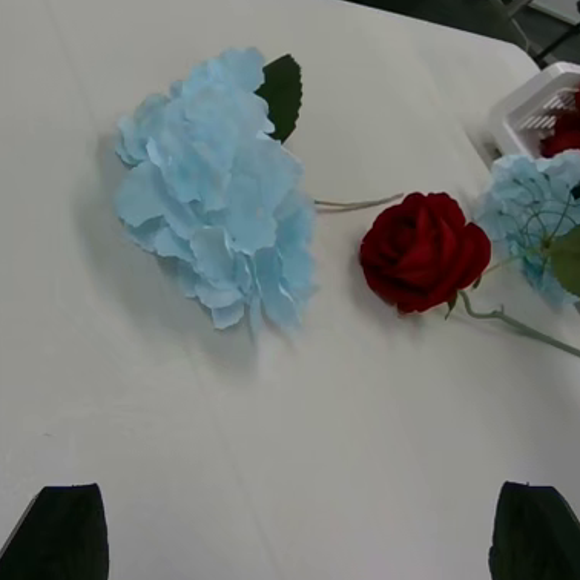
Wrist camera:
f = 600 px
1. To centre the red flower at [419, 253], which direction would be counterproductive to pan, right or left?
left
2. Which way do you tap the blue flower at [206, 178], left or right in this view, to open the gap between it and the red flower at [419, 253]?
left
